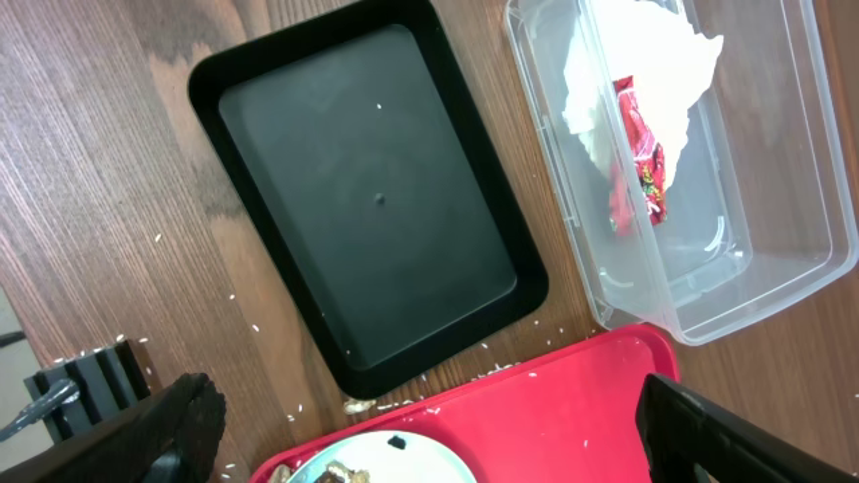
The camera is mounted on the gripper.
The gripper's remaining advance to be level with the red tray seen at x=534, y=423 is 22 cm.
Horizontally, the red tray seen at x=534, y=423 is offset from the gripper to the right.
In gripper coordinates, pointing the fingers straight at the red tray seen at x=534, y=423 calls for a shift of 10 cm right and 25 cm down.
